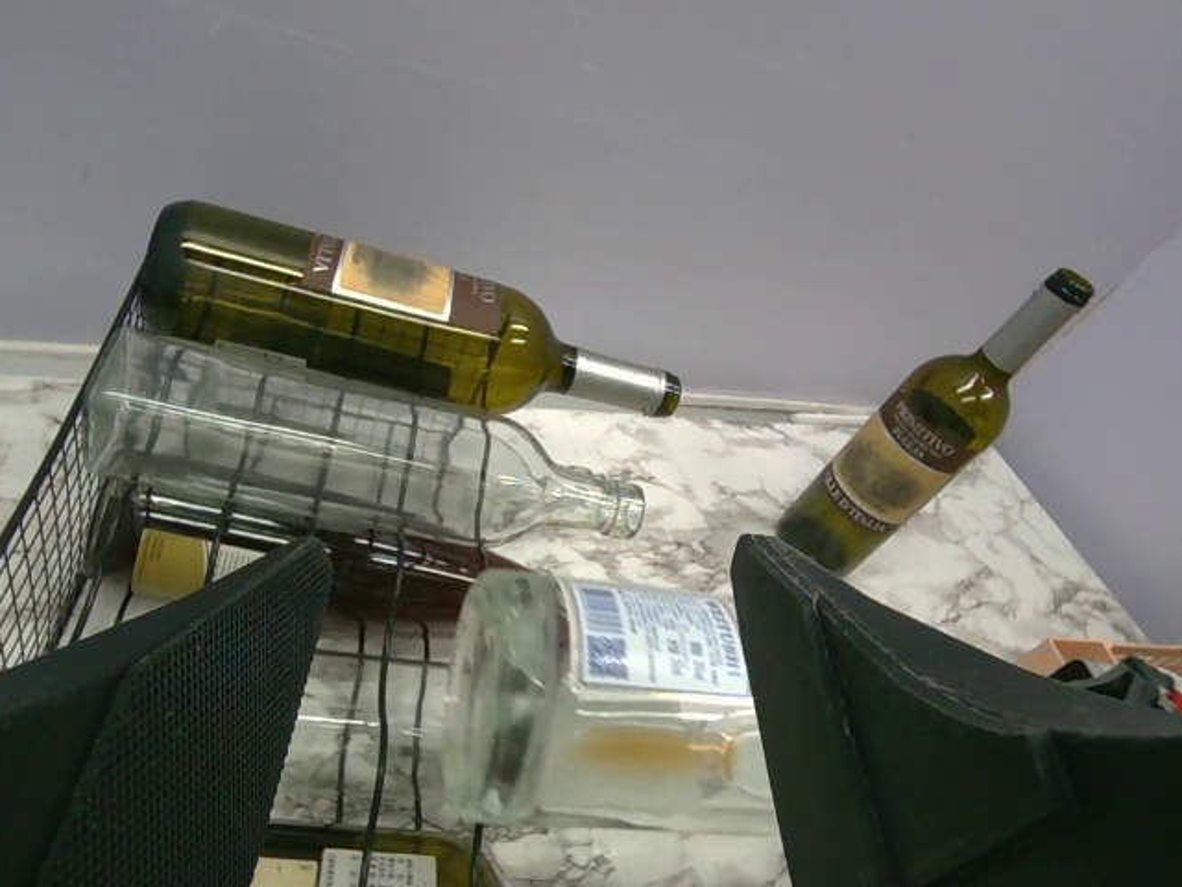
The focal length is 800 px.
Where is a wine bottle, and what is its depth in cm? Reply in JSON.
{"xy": [937, 424], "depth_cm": 55.2}
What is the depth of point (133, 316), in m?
0.377
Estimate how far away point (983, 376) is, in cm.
54.0
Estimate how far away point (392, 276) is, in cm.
41.1
